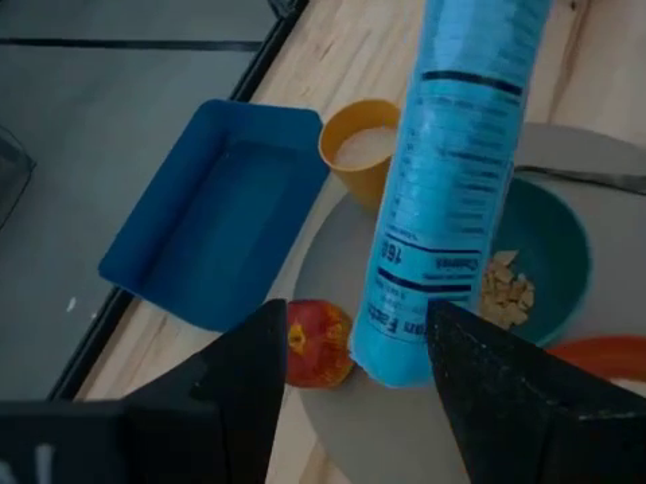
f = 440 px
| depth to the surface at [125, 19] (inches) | 115.1 |
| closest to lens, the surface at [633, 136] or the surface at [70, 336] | surface at [633, 136] |
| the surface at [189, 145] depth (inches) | 21.7 |
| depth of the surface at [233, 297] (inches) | 16.3 |
